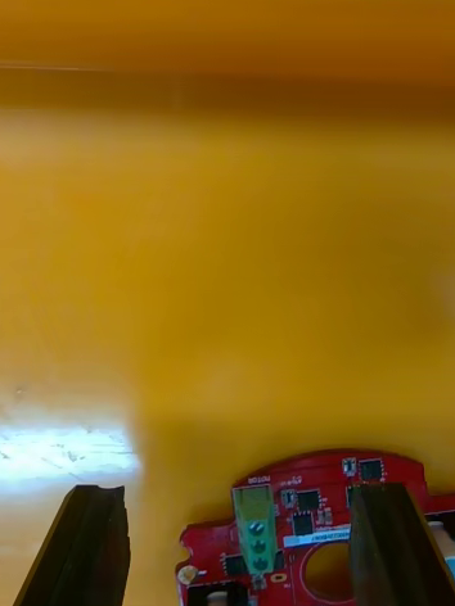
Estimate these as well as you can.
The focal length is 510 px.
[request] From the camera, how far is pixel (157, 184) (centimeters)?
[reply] Roughly 12 centimeters.
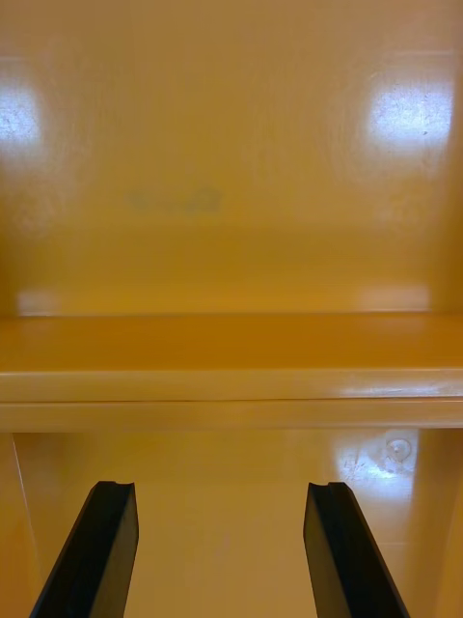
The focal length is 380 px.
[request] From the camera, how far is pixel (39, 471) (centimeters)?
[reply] Roughly 26 centimeters.
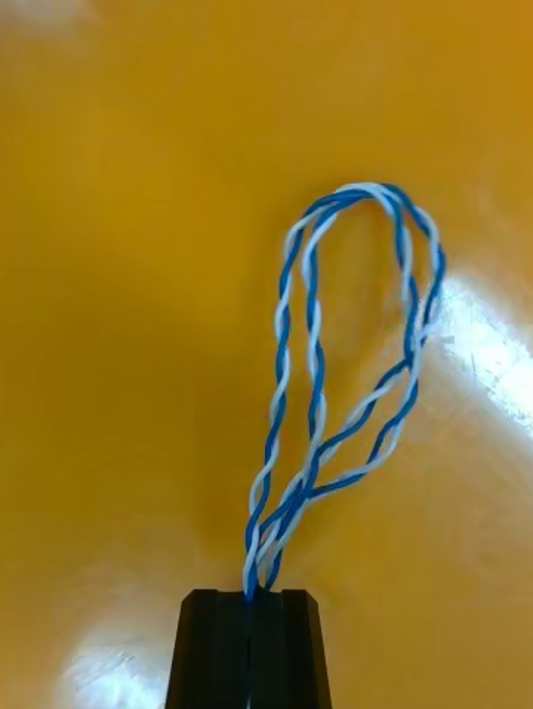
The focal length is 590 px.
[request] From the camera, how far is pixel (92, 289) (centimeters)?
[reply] Roughly 10 centimeters.
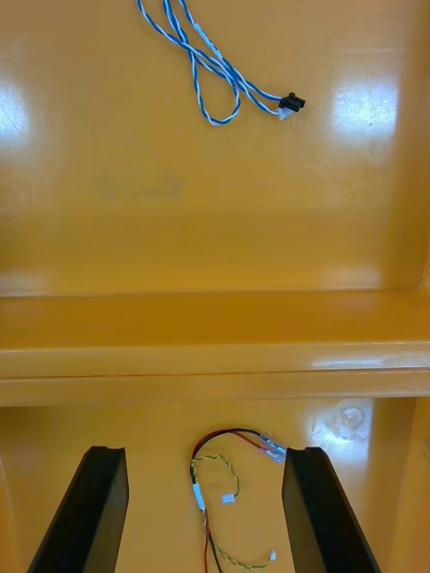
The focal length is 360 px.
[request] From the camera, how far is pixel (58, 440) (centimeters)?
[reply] Roughly 25 centimeters.
